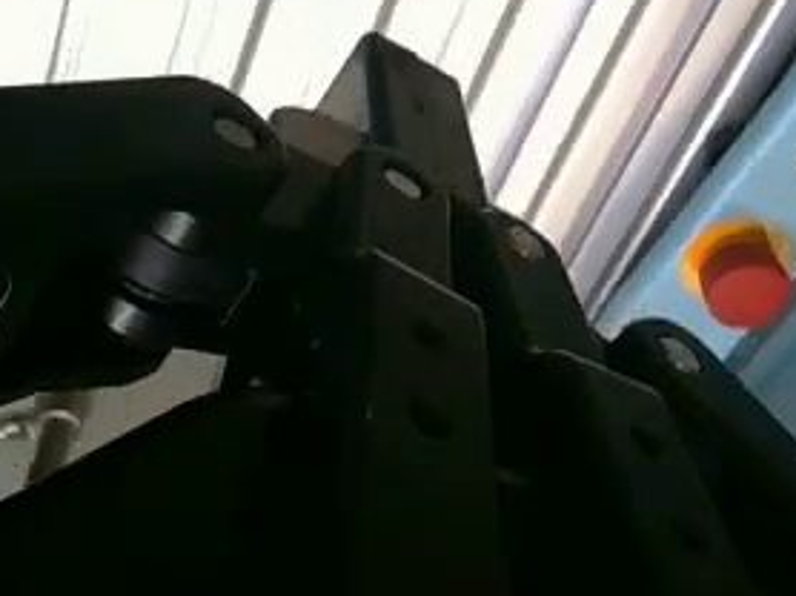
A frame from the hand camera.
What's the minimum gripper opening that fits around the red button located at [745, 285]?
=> Approximately 2.8 centimeters.
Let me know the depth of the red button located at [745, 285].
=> Close to 37.3 centimeters.
